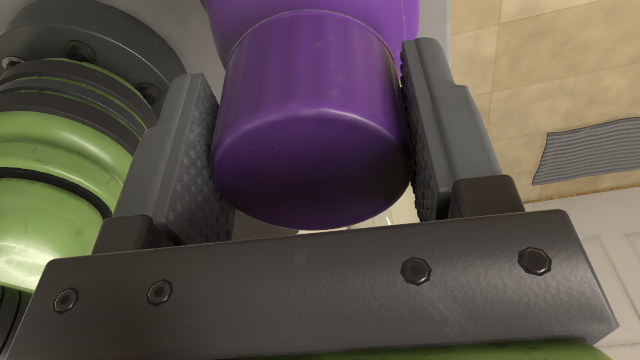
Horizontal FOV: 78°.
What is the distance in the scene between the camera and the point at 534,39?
1.379 meters

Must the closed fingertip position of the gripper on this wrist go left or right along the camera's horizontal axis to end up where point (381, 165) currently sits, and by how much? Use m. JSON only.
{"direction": "right", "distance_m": 0.019}

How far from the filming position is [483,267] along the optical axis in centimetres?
6.1

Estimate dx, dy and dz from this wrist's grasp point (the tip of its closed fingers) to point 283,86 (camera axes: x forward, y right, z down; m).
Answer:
(-0.035, -0.006, 0.002)

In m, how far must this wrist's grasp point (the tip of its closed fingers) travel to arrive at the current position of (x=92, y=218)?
0.262

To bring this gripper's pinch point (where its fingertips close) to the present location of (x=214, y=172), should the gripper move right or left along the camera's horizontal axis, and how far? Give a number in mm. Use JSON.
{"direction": "left", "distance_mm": 26}

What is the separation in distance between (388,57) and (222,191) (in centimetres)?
6.2

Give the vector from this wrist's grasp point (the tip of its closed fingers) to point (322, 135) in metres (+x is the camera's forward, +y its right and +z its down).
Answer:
(-0.033, 0.003, 0.014)

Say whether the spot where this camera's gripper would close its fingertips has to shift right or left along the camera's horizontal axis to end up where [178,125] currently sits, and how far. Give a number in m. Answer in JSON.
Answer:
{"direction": "left", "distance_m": 0.035}

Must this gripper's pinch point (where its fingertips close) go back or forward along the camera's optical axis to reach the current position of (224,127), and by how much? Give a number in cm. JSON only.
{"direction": "back", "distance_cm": 3.1}

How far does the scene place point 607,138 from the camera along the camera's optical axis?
1.792 meters

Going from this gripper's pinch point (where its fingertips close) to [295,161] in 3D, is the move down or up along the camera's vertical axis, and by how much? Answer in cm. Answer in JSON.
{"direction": "down", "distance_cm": 2.0}

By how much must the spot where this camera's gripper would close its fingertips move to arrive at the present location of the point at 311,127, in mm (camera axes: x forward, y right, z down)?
(-35, 1, 12)

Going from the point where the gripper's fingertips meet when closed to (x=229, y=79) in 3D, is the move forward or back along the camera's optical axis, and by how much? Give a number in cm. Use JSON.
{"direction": "back", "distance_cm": 1.8}

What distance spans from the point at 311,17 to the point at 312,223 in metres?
0.062

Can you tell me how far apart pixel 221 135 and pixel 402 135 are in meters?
0.045

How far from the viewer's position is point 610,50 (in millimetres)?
1423

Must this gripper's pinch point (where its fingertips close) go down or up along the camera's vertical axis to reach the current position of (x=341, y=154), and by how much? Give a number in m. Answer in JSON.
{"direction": "down", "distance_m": 0.018}

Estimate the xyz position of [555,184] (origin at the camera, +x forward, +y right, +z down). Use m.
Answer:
(2.077, 1.235, 0.024)

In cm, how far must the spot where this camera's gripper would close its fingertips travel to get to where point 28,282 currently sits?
26.5
